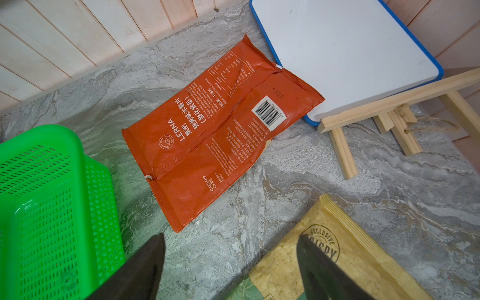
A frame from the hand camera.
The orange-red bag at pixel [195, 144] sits 0.291 m from the camera.
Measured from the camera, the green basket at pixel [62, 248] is 0.266 m away.
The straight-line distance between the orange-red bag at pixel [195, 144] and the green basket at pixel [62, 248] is 0.259 m.
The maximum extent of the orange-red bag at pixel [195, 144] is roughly 0.287 m.
